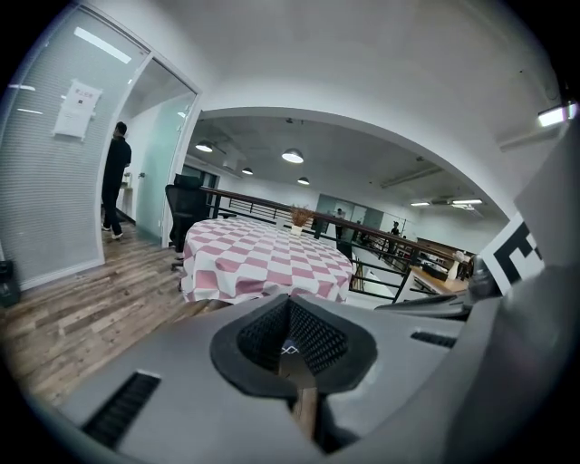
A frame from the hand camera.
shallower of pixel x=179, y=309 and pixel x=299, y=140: Pixel x=179, y=309.
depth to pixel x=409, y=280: 108.3 cm.
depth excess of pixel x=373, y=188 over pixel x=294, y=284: 489.6 cm.
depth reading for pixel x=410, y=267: 114.7 cm.
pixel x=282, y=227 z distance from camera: 124.1 cm.
